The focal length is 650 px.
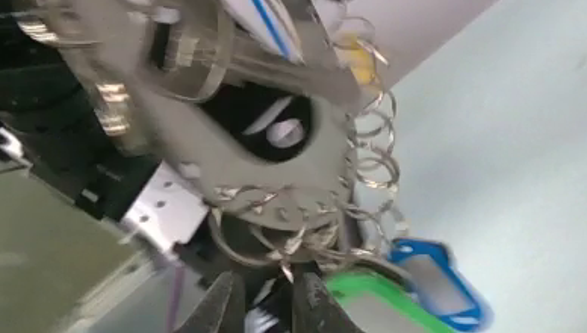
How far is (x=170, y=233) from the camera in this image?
51.3 centimetres

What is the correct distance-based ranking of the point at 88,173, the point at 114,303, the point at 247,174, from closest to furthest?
the point at 247,174 < the point at 88,173 < the point at 114,303

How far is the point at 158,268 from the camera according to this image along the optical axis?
2.942ft

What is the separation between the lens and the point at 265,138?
22.2 cm

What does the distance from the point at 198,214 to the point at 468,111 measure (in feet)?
0.918

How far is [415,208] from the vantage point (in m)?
0.599

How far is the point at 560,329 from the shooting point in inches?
16.67

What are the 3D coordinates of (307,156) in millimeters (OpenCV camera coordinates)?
(5, -3, 228)

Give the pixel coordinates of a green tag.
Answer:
(382, 330)

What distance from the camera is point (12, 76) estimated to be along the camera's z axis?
0.786 ft

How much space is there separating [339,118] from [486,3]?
23.98 inches

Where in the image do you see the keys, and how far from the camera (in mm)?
(268,73), 220 mm

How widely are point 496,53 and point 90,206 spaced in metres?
0.441

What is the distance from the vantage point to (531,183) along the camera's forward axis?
51.7 cm

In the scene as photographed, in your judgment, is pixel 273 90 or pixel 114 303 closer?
pixel 273 90

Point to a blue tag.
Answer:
(439, 282)

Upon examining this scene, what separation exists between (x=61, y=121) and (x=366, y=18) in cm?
54.3

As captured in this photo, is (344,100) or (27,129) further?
(27,129)

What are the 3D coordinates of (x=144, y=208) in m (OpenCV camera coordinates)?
(-0.118, 0.033, 0.508)

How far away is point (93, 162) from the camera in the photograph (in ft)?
1.118
